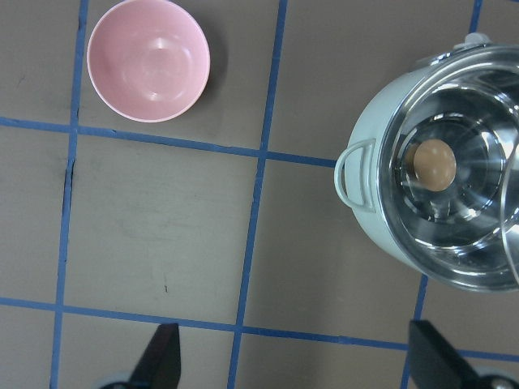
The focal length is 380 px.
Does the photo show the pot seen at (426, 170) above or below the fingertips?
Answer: above
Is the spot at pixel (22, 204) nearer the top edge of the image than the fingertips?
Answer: yes
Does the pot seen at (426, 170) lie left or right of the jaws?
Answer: right
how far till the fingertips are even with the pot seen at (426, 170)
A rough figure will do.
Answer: 11 inches
